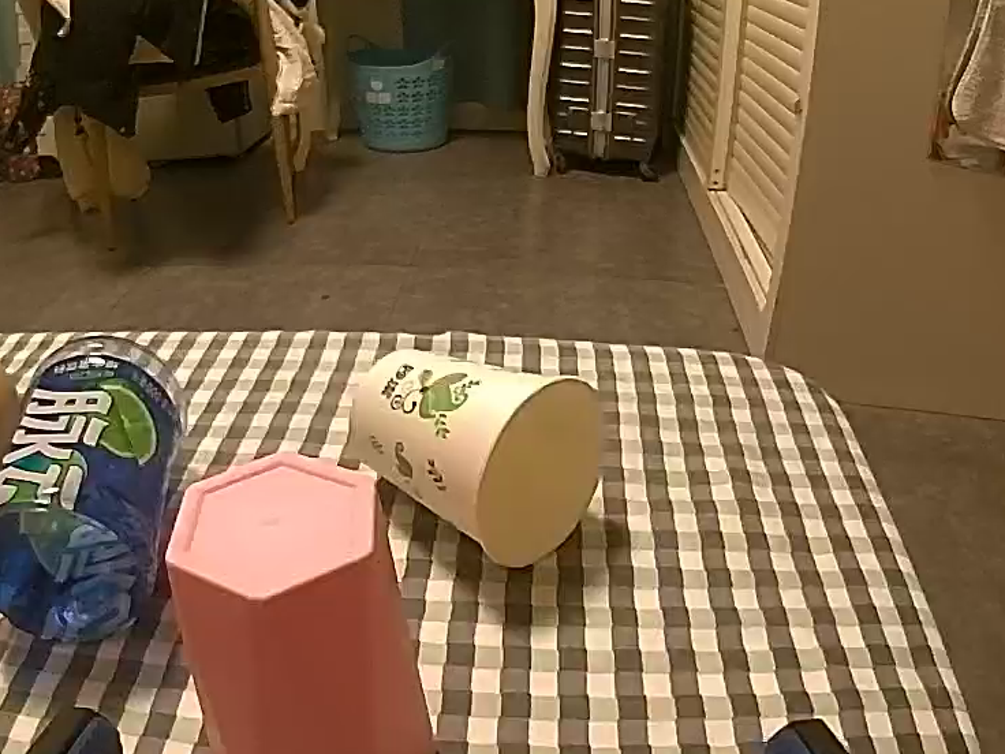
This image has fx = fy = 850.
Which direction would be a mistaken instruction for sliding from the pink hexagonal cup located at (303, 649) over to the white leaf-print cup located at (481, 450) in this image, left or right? left
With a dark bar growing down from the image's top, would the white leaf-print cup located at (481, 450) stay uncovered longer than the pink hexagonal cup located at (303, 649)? no
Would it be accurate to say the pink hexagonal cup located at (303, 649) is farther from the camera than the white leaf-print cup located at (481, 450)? no
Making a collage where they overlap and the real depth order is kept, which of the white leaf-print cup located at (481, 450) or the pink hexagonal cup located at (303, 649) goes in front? the pink hexagonal cup
